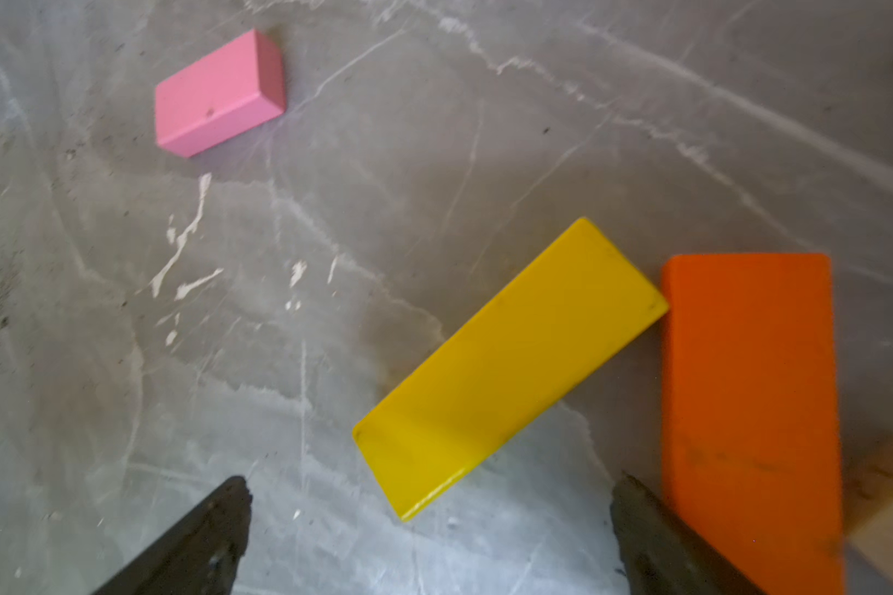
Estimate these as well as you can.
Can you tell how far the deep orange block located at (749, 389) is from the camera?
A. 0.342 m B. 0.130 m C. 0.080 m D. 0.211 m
C
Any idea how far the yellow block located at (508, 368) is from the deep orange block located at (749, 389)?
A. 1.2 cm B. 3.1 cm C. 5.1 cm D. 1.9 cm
C
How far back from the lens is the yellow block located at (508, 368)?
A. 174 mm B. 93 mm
B
